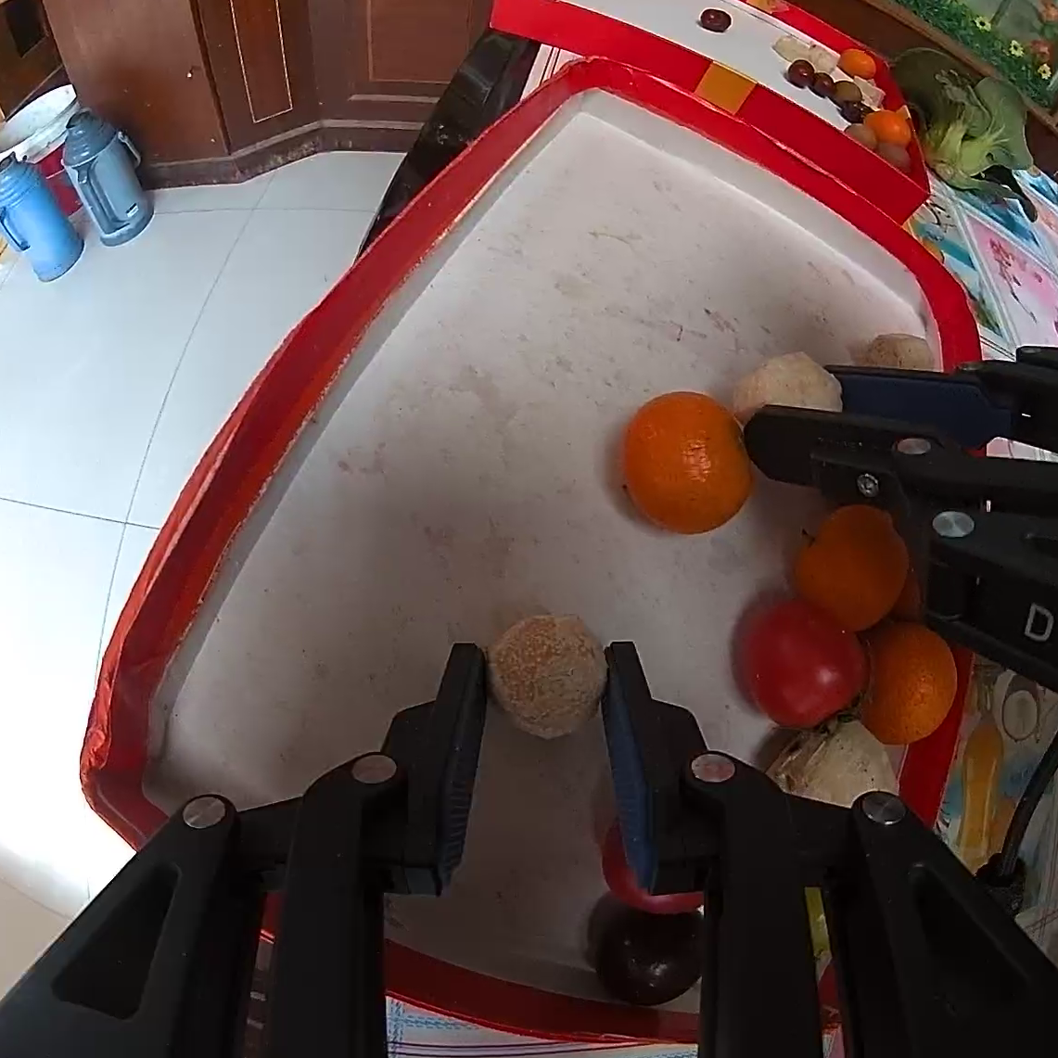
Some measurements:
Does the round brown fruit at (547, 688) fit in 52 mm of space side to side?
yes

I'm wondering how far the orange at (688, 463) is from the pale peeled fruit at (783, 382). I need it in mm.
The actual distance between the pale peeled fruit at (783, 382) and the orange at (688, 463) is close to 33 mm.

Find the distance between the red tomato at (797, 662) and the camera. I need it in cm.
Looking through the camera, the red tomato at (797, 662) is about 12.4 cm away.

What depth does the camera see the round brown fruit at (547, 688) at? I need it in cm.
Relative to the camera, the round brown fruit at (547, 688) sits at a depth of 10.6 cm.

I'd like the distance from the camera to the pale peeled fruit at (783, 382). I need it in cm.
Looking through the camera, the pale peeled fruit at (783, 382) is about 13.0 cm away.

